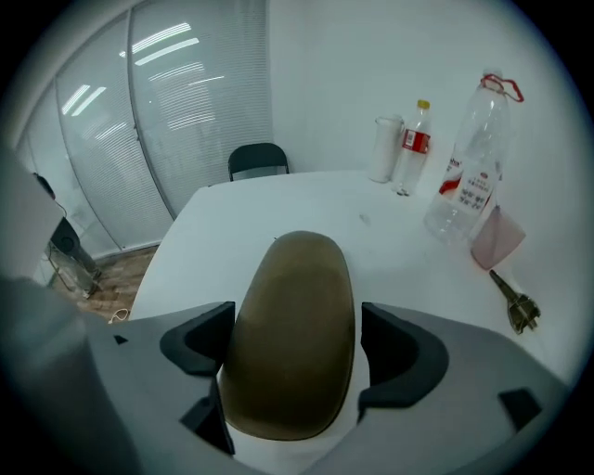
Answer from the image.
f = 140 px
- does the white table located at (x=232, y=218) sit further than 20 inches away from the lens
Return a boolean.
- false
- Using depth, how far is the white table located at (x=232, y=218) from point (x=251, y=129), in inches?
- Around 41.4 inches, point to point.
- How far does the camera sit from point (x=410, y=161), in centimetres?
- Maybe 26.4 centimetres.
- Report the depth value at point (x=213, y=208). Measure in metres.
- It's roughly 0.292 metres from the lens.
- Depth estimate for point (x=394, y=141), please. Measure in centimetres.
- It's roughly 28.9 centimetres from the lens.
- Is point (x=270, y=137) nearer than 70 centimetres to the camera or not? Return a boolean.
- false
